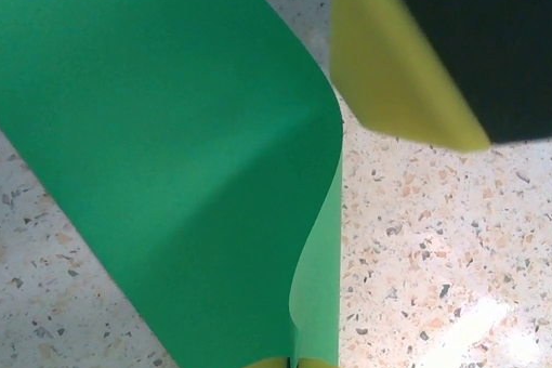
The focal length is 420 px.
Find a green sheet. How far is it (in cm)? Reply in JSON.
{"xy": [154, 92], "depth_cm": 14.6}
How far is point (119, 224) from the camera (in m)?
0.141
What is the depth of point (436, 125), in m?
0.062
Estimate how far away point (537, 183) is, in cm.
16.2
